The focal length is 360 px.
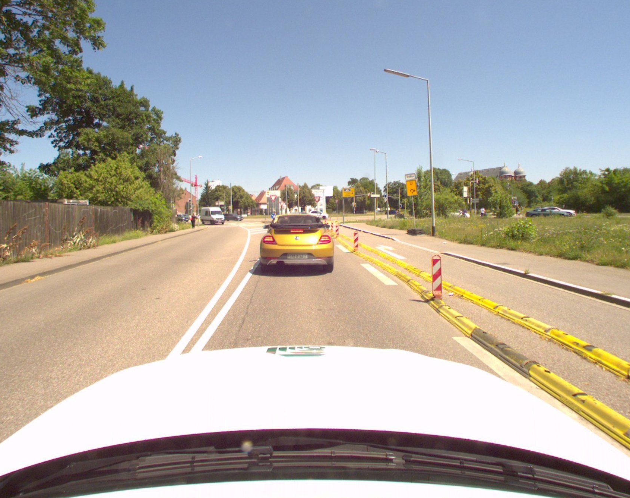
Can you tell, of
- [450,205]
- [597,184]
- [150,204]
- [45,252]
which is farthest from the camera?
[597,184]

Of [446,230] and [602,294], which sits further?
[446,230]

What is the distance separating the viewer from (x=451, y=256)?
12056 mm

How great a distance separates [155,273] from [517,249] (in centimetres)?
1157

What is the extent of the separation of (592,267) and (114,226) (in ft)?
70.4

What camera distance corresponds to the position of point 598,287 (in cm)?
691

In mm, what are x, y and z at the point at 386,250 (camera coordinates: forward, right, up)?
(14122, 2670, 5)

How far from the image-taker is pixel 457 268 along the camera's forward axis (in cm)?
973

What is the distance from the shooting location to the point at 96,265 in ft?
37.7

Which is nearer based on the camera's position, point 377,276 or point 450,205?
point 377,276

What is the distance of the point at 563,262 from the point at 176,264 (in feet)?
35.3

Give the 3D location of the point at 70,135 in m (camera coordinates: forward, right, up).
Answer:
(30.06, -21.98, 9.96)

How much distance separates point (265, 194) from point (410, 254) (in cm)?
3277

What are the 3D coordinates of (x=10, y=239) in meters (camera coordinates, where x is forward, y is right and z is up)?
(11.64, -10.39, 0.32)

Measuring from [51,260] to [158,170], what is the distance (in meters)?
25.2

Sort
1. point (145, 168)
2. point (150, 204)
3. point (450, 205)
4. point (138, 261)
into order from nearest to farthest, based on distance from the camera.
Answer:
point (138, 261) → point (150, 204) → point (145, 168) → point (450, 205)

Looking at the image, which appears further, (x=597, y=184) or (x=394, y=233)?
(x=597, y=184)

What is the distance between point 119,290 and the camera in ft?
24.3

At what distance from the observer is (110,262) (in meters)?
12.3

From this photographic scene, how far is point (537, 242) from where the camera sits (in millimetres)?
12534

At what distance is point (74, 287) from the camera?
8050 mm

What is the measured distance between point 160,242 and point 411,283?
57.0 ft

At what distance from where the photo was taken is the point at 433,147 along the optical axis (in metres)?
19.1
